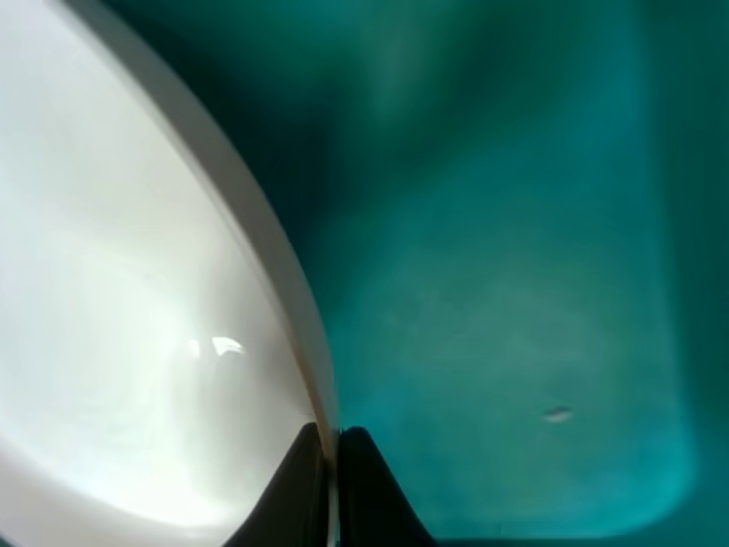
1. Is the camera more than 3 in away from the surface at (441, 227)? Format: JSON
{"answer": true}
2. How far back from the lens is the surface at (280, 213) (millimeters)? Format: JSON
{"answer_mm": 127}
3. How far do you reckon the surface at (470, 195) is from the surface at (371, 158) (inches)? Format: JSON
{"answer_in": 1.0}
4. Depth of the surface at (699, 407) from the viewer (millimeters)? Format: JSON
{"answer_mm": 130}
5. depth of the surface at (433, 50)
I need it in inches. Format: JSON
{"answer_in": 4.0}
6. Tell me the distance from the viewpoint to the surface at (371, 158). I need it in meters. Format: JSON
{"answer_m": 0.116}
